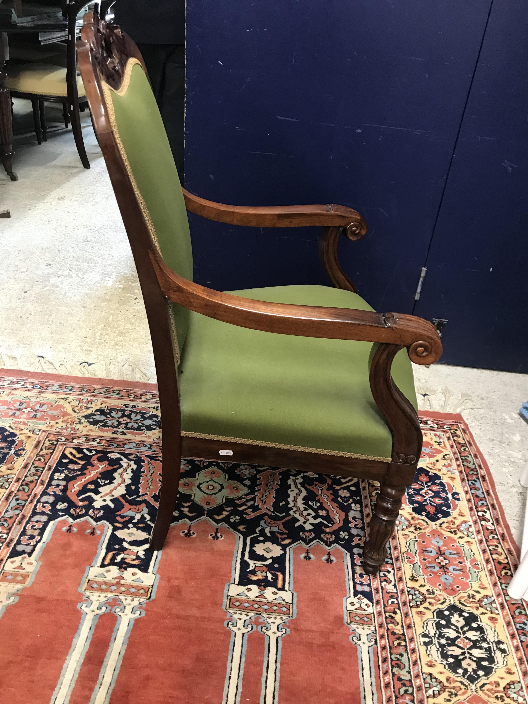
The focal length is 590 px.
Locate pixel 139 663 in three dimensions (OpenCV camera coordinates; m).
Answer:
(-0.25, 0.63, 1.20)

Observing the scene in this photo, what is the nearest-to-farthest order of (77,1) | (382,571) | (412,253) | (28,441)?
(382,571), (28,441), (412,253), (77,1)

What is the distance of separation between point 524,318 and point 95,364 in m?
1.53

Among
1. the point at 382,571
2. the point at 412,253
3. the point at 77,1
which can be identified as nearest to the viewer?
the point at 382,571

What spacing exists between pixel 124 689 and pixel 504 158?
1755mm

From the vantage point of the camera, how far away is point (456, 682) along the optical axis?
1233mm

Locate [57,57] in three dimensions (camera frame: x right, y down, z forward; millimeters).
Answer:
(-1235, -1760, 3527)

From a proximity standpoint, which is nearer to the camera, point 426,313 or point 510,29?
point 510,29

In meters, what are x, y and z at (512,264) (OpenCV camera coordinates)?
(0.85, -0.30, 2.01)

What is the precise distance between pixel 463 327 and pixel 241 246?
2.84 feet

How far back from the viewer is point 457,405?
2.03 metres

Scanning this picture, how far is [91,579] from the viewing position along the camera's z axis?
1352mm

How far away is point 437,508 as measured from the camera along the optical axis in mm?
1640

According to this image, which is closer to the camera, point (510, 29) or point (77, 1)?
point (510, 29)

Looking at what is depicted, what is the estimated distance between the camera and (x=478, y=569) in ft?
4.84

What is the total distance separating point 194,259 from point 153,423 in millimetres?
603

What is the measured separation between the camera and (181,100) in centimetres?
227

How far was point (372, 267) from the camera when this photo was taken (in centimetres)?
204

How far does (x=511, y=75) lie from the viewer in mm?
1703

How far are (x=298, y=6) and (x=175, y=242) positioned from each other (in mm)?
883

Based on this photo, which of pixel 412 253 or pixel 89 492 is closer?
pixel 89 492

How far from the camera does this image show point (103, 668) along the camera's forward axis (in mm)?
1186

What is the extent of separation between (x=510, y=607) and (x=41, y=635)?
1057mm
